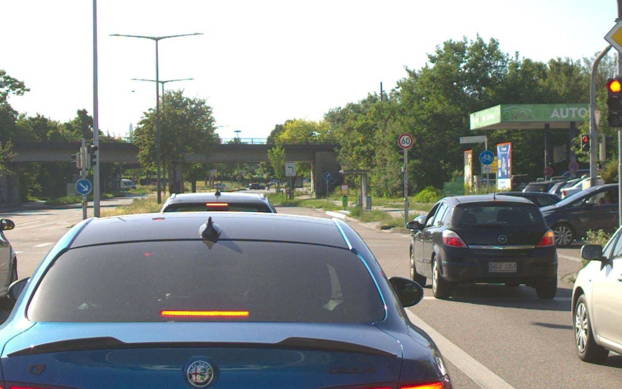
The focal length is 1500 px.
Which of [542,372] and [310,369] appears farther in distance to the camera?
[542,372]

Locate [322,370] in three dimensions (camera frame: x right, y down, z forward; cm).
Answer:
(3, 53, 456)

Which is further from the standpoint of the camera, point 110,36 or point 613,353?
point 110,36

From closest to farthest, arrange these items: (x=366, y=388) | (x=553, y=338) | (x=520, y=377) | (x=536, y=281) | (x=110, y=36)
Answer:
(x=366, y=388) → (x=520, y=377) → (x=553, y=338) → (x=536, y=281) → (x=110, y=36)

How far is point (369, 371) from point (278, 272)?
71 centimetres

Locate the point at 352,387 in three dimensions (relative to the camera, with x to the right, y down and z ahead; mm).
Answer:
(128, 590, 4622)

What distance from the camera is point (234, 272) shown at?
16.9 feet

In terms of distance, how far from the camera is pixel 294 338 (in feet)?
16.0

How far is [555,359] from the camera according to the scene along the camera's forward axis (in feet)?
46.3

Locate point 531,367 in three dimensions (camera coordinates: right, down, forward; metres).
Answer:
(1.93, 1.51, 13.15)

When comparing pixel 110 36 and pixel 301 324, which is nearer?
pixel 301 324

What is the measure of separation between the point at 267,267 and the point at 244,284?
44 centimetres

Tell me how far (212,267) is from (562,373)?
26.9ft

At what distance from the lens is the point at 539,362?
44.7 feet

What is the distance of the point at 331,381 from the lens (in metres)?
4.60

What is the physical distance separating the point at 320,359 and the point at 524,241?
16.0 meters

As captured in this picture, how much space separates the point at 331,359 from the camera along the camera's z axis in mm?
4614

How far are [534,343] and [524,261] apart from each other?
4930 mm

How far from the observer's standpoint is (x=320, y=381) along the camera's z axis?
15.1 feet

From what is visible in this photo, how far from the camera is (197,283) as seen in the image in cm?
466

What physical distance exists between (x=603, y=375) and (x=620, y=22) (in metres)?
13.0

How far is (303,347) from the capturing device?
4707 millimetres

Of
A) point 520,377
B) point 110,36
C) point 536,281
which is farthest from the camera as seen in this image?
point 110,36
